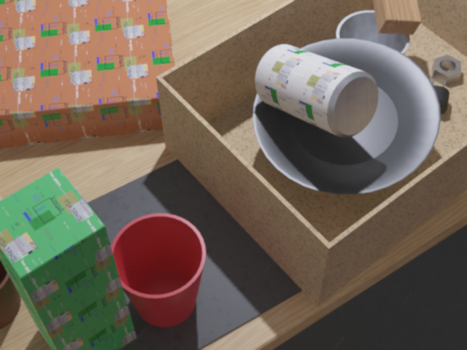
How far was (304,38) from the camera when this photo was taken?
2.987ft

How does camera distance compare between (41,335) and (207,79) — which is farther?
(207,79)

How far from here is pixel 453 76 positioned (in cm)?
91.3

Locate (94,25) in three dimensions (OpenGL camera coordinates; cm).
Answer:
(-16.7, 18.0, -90.9)

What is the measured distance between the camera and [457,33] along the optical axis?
3.088 ft

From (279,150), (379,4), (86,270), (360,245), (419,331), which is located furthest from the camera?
(419,331)

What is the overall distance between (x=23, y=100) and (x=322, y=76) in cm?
34.1

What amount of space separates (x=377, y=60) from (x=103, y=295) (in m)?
0.403

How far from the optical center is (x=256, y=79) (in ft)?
2.582

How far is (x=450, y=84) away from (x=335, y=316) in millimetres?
943

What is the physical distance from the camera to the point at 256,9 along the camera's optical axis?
3.303 feet

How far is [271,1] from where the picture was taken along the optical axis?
39.98 inches

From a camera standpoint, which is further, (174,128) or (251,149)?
(251,149)

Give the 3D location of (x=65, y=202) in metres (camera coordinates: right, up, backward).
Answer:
(-0.128, -0.021, -0.577)

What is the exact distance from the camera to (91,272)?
59.9 centimetres

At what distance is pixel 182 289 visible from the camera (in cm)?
66.8

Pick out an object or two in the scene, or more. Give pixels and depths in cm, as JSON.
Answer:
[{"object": "box", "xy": [63, 266], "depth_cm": 56.7}, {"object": "nut", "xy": [449, 65], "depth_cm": 93.4}]

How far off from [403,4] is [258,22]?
165mm
